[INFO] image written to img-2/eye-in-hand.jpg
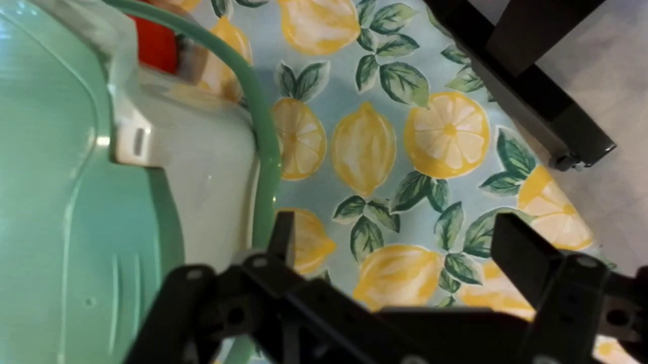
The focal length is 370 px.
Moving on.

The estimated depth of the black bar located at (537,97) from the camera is 824mm.
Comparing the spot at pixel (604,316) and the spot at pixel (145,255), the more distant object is the spot at pixel (145,255).
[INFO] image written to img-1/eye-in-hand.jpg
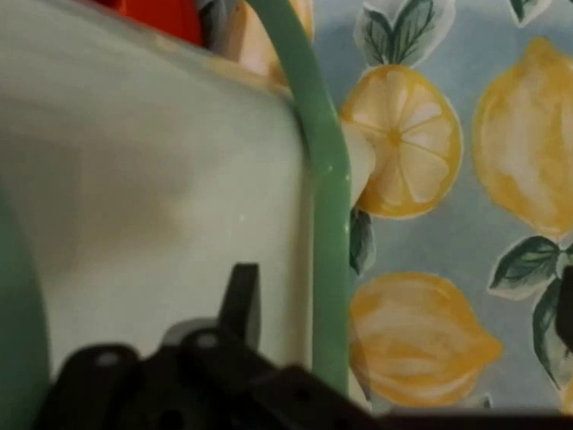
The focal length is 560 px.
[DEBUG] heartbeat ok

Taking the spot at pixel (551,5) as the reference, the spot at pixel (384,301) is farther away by 47mm.
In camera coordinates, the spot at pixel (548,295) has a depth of 248mm.
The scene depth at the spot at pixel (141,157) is 161mm.
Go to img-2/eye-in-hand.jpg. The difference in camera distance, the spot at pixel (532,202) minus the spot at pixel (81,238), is 173mm.
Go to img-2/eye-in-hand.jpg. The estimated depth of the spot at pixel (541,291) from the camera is 127mm.
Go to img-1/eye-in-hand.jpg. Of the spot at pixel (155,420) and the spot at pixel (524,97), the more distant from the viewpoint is the spot at pixel (524,97).
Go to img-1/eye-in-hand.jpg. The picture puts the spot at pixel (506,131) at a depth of 260mm.
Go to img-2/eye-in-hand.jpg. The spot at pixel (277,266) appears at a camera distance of 113mm.
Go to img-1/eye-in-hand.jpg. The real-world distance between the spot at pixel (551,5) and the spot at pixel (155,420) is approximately 240mm.
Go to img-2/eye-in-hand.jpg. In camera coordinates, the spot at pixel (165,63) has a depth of 368mm.
